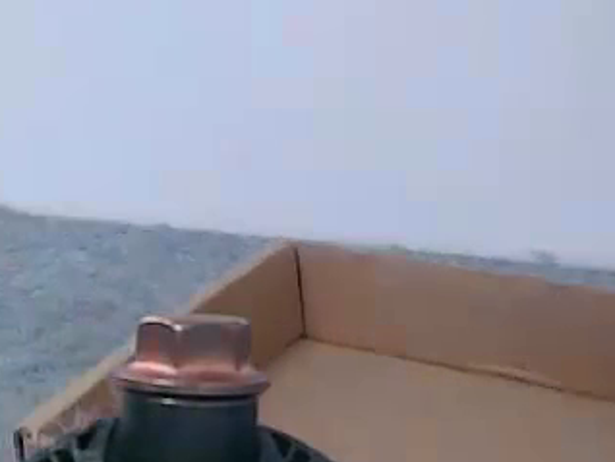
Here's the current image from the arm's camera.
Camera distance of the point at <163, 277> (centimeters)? Roughly 44.2 cm.
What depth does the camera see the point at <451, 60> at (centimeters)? That's 44.6 cm.
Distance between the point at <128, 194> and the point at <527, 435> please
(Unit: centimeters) roughly 29.2 cm
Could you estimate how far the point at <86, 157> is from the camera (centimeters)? 51.1 cm, roughly.
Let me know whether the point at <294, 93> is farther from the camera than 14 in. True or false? True
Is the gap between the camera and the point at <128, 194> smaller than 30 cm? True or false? False
